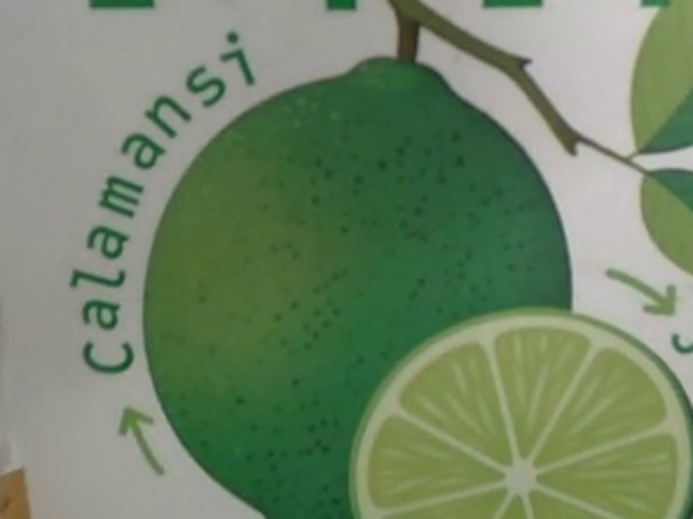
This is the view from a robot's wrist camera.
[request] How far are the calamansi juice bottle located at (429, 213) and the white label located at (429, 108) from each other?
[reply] The distance is about 6 mm.
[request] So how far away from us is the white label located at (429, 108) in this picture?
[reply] 49 mm from the camera.
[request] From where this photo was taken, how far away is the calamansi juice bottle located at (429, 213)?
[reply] Somewhere near 51 mm.
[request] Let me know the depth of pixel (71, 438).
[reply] It's 58 mm away.
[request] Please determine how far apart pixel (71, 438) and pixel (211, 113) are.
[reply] Looks like 22 mm.
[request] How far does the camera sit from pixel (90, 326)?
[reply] Around 55 mm.
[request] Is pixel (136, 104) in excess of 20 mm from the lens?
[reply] yes
